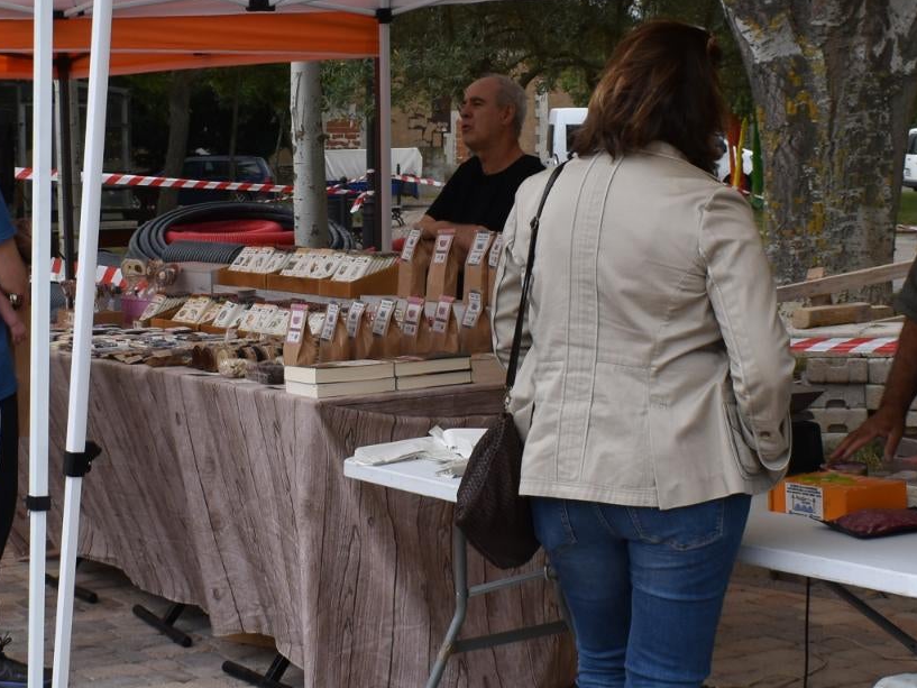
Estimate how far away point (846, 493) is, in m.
3.795
